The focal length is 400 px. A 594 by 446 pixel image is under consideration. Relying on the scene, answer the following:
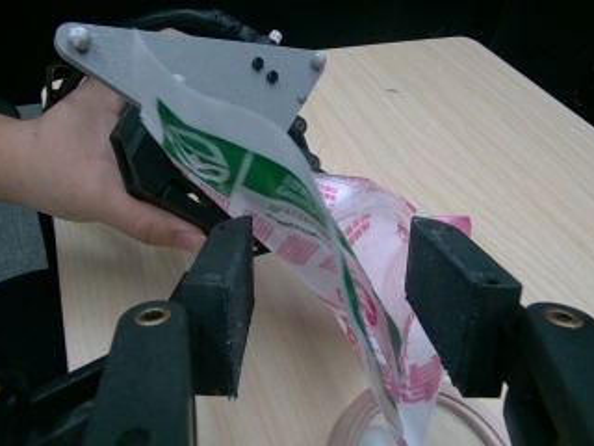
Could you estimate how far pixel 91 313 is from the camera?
0.871 ft

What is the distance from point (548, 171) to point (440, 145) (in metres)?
0.116

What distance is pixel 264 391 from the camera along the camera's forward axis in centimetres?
24.7

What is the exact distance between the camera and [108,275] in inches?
11.22

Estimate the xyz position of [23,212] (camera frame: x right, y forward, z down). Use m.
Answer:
(-0.765, 1.118, -0.028)

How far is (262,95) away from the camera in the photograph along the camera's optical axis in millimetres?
144

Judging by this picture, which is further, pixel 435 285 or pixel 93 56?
pixel 93 56

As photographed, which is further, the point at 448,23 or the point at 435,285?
the point at 448,23

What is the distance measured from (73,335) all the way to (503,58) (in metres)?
1.619

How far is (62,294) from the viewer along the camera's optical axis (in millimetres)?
272

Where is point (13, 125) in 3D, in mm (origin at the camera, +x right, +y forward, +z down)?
(-147, 208, -51)

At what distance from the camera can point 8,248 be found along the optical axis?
1.042m

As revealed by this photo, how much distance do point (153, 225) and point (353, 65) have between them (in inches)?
16.11

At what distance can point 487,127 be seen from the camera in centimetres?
46.2

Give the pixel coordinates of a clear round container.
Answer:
[387,422]

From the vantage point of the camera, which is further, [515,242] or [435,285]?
[515,242]

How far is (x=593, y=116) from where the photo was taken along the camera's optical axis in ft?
5.222

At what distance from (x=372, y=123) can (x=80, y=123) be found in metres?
0.316
